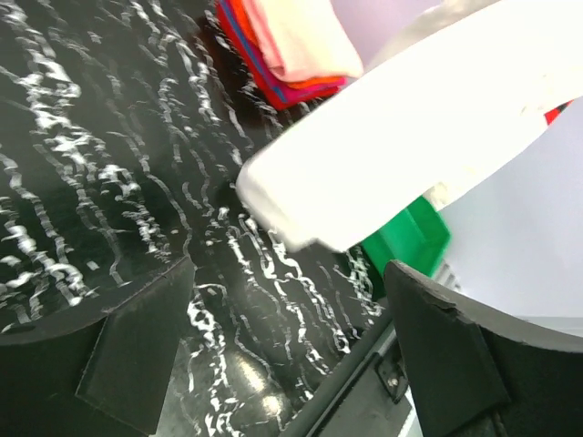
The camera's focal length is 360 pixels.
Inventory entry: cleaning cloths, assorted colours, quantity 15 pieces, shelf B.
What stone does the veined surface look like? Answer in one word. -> Marble
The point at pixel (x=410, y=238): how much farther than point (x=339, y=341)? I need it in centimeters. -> 24.3 centimetres.
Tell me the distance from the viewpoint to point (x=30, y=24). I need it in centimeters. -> 41.5 centimetres.
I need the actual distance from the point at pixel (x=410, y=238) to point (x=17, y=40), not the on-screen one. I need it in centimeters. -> 74.9 centimetres.
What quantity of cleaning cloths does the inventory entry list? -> 15 pieces
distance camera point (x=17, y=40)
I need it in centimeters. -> 40.0 centimetres.
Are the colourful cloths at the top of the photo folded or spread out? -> They are folded and stacked.
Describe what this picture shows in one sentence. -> A wrist or gripper camera looks down past two dark gripper fingers at a black surface with white veins, with a blurry white object in front, a stack of colourful folded cloths and a green item near a pale wall.
